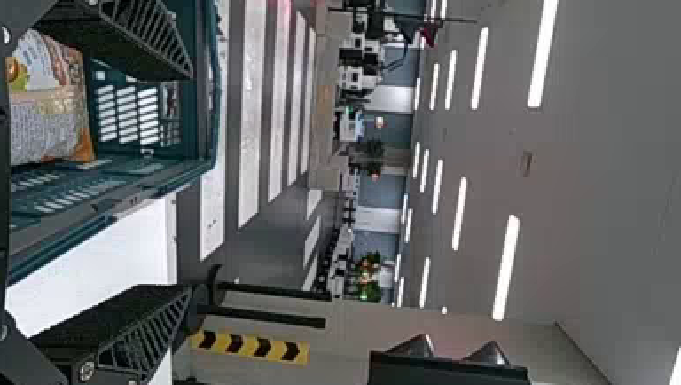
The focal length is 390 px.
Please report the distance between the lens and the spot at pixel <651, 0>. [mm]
I'd estimate 2379 mm.

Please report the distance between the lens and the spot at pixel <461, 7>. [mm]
I'd estimate 7692 mm.

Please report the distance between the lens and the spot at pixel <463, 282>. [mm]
I'd estimate 5944 mm.

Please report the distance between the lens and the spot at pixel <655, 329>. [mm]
I'd estimate 2135 mm.

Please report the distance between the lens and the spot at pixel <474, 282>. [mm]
I'd estimate 5415 mm.

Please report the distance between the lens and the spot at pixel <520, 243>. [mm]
I'd estimate 3981 mm.

